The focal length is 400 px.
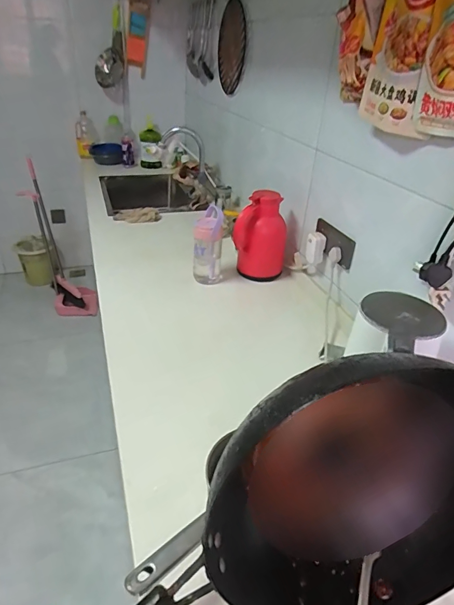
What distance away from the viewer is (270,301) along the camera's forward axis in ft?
3.802

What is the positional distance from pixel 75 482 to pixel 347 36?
159.3cm

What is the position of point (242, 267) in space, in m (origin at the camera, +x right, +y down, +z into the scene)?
(0.047, -0.108, 1.239)

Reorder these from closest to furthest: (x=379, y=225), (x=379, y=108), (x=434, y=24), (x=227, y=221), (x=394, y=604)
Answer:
(x=394, y=604) < (x=434, y=24) < (x=379, y=108) < (x=379, y=225) < (x=227, y=221)

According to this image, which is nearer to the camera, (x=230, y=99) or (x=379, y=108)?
(x=379, y=108)

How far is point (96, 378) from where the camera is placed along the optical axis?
1.884 metres

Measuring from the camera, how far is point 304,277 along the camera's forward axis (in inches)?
46.23

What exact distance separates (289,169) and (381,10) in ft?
2.190

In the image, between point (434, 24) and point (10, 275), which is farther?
point (10, 275)

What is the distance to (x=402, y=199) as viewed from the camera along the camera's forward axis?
0.821 m

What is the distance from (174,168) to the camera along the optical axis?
2.227 metres

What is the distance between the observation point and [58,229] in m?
2.543

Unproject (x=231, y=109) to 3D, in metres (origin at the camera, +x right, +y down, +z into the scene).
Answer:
(0.017, -0.785, 1.610)

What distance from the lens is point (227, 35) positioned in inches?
58.72

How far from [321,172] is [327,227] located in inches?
6.02

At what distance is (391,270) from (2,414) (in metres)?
1.642

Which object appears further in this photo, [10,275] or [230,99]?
[10,275]

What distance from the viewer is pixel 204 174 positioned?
5.747 feet

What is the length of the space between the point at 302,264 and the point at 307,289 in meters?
0.094

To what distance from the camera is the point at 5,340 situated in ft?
7.056

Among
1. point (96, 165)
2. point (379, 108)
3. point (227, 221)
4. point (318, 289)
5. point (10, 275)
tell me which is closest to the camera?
point (379, 108)

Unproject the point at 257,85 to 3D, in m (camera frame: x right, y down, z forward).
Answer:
(0.115, -0.831, 1.516)

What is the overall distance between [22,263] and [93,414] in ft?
4.107
